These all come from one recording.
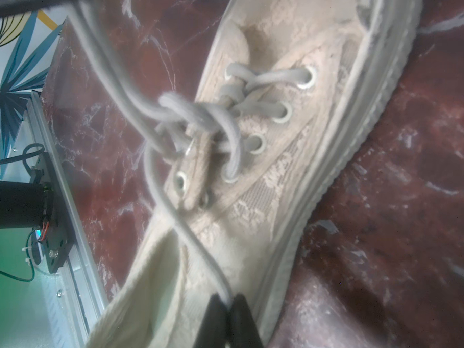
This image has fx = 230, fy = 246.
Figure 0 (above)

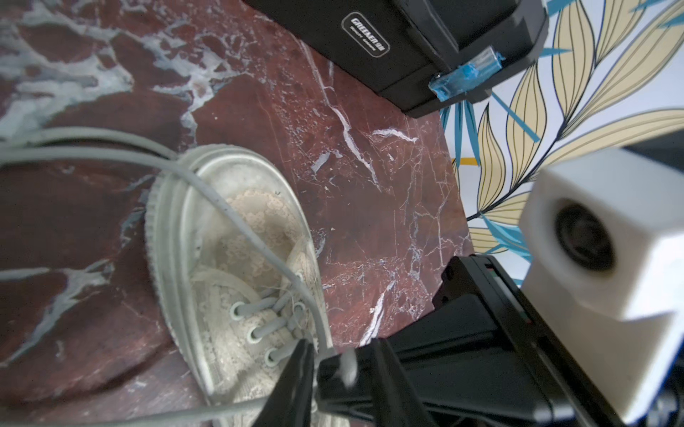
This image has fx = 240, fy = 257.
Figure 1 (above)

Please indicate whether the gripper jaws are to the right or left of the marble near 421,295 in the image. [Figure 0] left
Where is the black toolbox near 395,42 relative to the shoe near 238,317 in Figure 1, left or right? right
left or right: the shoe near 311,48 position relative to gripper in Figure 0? right
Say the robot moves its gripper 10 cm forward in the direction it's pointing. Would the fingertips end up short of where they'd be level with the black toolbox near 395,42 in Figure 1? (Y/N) Y
